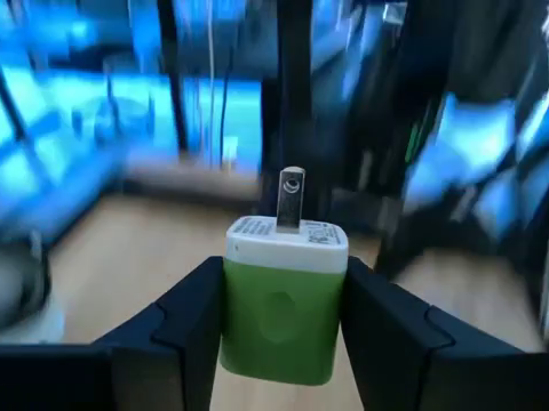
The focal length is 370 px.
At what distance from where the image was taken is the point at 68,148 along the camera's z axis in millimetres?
2700

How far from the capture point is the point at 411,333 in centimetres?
6.5

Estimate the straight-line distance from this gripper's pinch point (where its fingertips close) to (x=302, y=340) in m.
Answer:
0.022

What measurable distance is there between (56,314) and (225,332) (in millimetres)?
497

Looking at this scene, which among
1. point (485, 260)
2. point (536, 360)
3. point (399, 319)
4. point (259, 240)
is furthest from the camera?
point (485, 260)

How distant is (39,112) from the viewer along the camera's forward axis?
2743mm

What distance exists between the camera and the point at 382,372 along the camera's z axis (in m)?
0.075

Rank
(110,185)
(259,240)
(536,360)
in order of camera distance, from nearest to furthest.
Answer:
(536,360), (259,240), (110,185)

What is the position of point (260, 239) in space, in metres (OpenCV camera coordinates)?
(-0.004, 0.008, 0.092)

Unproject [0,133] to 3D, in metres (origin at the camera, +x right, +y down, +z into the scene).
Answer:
(-2.222, -0.591, 2.808)

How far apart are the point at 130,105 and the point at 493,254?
8.931 feet

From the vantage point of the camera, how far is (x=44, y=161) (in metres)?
2.545

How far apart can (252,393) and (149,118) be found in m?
2.721

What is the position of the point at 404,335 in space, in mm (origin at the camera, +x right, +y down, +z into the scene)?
(23, 23, 67)

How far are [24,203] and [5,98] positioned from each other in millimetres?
1000

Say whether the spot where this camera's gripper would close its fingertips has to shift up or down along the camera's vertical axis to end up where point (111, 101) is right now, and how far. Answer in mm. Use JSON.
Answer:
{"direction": "up", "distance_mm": 821}

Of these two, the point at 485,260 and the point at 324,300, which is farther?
the point at 485,260

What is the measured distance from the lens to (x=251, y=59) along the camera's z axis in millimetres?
951

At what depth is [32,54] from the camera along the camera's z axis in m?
2.502

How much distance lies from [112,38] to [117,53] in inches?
3.89

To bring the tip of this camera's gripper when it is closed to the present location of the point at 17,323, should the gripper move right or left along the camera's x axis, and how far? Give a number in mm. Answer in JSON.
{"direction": "left", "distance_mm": 268}

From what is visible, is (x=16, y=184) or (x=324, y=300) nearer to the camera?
(x=324, y=300)

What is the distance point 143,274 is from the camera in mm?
557

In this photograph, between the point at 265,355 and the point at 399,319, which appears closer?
the point at 399,319

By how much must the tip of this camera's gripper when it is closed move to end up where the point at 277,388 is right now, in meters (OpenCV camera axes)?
(0.002, 0.192, 0.316)

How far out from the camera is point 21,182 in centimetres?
231.9

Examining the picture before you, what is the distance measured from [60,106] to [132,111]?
1.901ft
